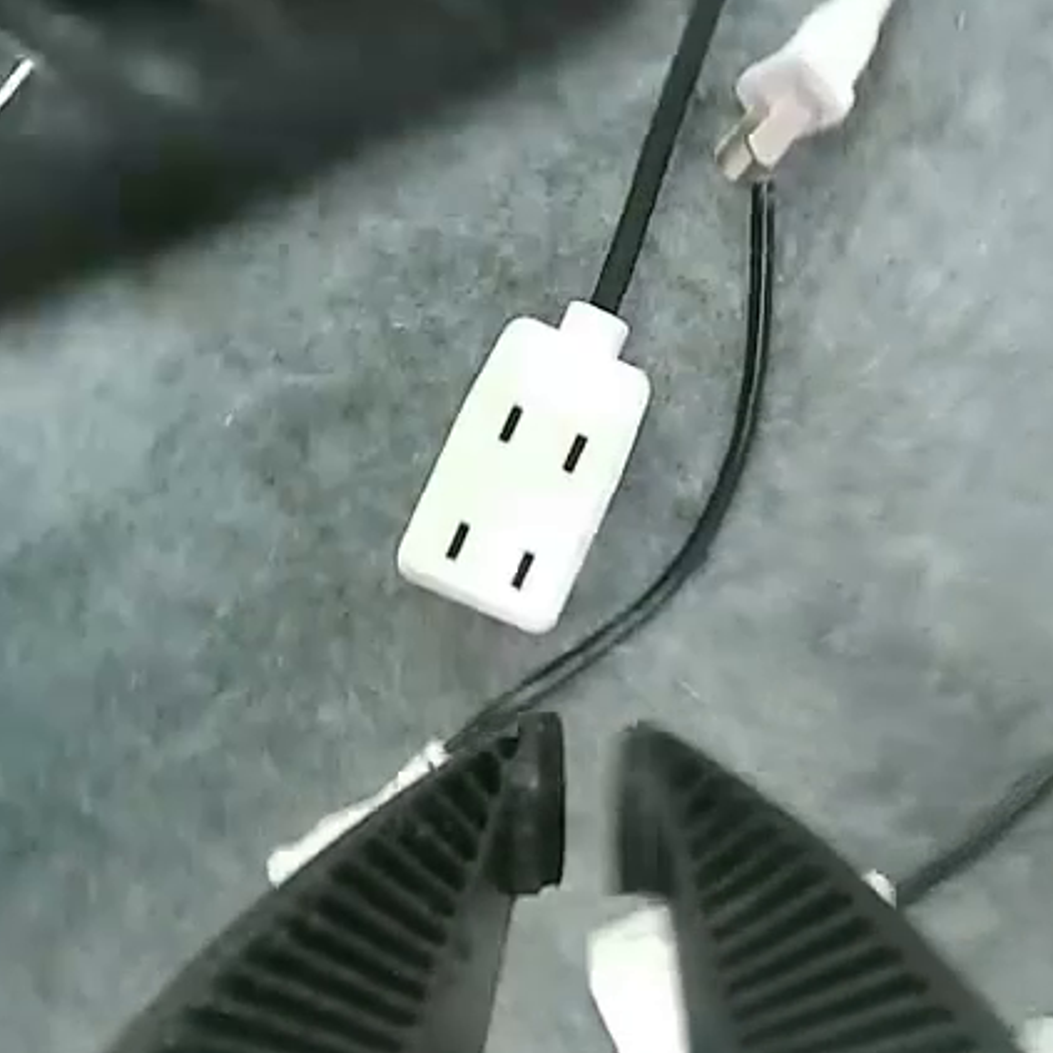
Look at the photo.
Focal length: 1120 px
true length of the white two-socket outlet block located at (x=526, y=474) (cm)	5.7
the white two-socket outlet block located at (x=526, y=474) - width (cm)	3.0
